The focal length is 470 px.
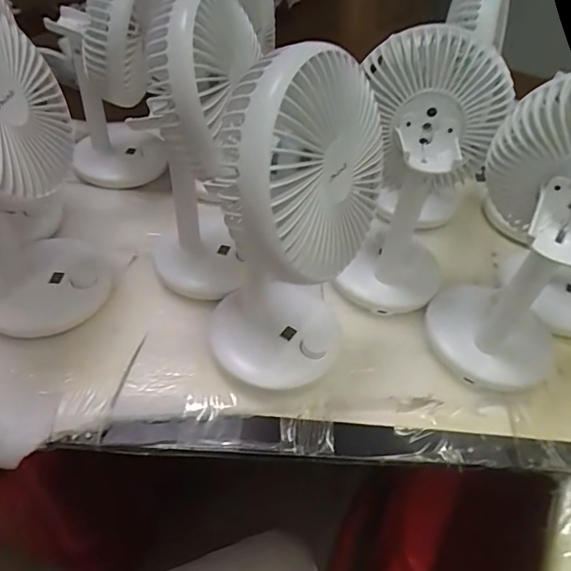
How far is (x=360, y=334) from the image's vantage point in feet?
1.38

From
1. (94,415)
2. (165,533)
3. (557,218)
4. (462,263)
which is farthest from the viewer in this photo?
(165,533)

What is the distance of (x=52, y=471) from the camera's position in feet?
1.92

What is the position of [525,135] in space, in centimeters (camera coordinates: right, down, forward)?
(15.7, -9.8, 30.6)

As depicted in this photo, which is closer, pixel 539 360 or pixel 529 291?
pixel 529 291

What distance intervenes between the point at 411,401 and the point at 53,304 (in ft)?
1.02

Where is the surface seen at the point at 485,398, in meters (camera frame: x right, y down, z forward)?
(0.166, 0.093, 0.390)

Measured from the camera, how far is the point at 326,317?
416mm

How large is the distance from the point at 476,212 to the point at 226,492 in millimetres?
538

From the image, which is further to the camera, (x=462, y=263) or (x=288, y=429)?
(x=462, y=263)

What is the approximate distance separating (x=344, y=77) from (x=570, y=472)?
33.5 cm

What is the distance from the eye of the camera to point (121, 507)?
0.65 metres

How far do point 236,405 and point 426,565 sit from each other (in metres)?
0.41

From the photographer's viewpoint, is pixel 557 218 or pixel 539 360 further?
pixel 539 360

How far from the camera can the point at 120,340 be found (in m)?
0.40

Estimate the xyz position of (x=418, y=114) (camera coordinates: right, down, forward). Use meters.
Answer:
(0.102, -0.131, 0.359)

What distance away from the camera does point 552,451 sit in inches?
14.47

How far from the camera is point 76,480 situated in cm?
60.4

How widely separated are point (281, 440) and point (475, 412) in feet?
0.53

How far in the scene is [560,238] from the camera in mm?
307

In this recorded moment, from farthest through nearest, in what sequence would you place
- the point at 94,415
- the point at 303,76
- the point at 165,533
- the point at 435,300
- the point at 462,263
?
1. the point at 165,533
2. the point at 462,263
3. the point at 435,300
4. the point at 94,415
5. the point at 303,76

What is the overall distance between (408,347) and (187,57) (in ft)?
0.95

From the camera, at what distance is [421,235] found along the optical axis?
1.662 feet
